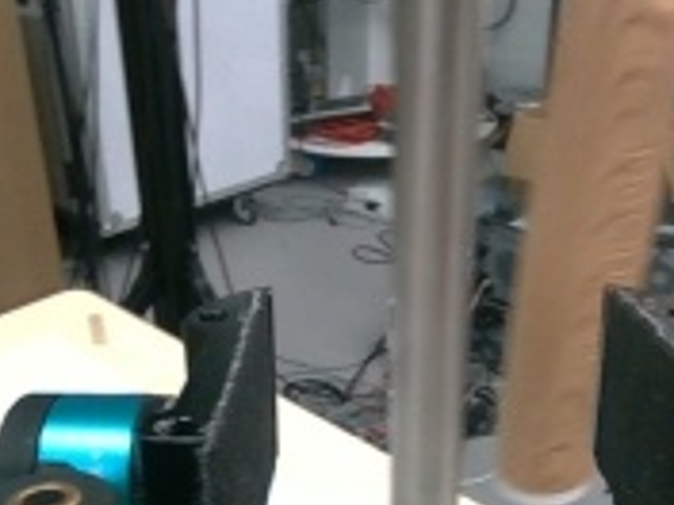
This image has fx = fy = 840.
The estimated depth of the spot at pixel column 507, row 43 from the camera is 354.6 centimetres.
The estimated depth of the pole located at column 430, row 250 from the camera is 18.8 centimetres.
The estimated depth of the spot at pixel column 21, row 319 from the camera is 82.9 centimetres.
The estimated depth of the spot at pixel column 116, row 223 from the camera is 225.3 centimetres.
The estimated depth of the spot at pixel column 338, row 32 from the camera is 327.1 centimetres.
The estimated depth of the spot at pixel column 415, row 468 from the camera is 21.2 centimetres.
